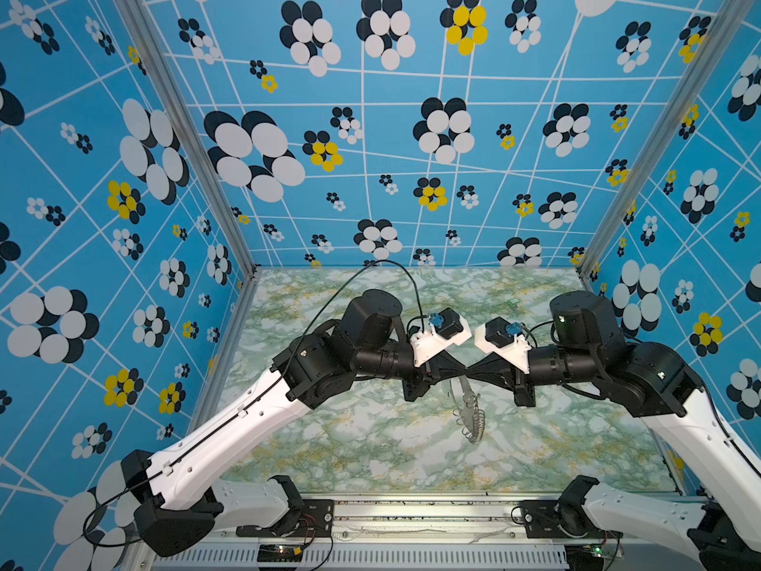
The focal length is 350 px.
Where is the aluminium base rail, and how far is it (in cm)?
(449, 535), 73.4 cm
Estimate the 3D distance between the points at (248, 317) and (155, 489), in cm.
76.2
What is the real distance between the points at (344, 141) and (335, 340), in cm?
65.9
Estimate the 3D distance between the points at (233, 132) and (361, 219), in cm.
41.3
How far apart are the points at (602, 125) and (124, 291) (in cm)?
116.5
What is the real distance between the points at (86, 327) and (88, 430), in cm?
18.7
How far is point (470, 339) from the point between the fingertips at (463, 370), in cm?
10.4
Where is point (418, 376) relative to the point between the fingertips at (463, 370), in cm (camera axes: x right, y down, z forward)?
-7.9, -0.7, -7.3
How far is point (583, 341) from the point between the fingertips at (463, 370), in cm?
18.7
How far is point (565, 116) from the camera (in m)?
0.872
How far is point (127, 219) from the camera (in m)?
0.715
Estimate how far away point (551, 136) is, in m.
0.905
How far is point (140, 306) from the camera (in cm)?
75.0
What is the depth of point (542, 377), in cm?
49.9
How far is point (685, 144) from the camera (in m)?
0.830
